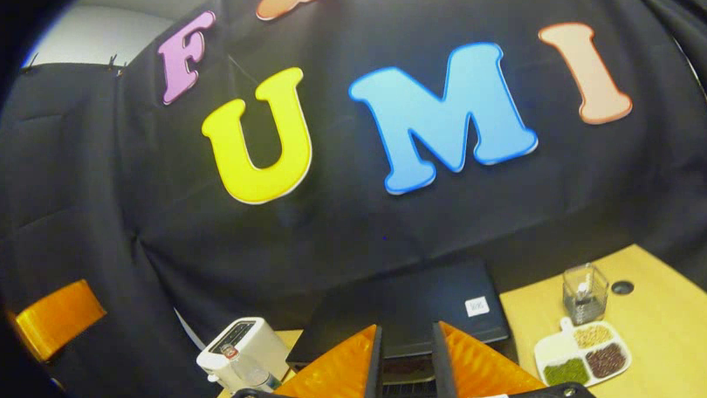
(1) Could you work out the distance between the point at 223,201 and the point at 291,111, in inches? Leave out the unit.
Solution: 12.4
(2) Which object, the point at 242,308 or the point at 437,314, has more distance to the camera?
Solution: point at 242,308
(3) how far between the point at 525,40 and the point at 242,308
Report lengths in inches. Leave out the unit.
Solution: 43.2
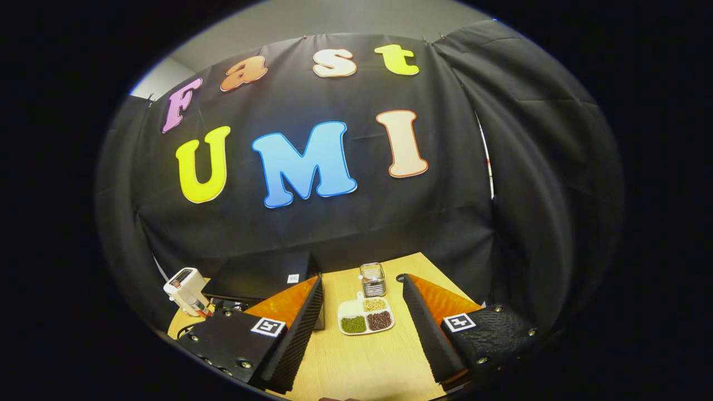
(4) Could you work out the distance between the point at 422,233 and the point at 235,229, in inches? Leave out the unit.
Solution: 30.6
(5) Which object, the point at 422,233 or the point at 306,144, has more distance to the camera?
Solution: point at 422,233
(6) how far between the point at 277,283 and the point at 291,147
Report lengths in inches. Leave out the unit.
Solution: 19.3
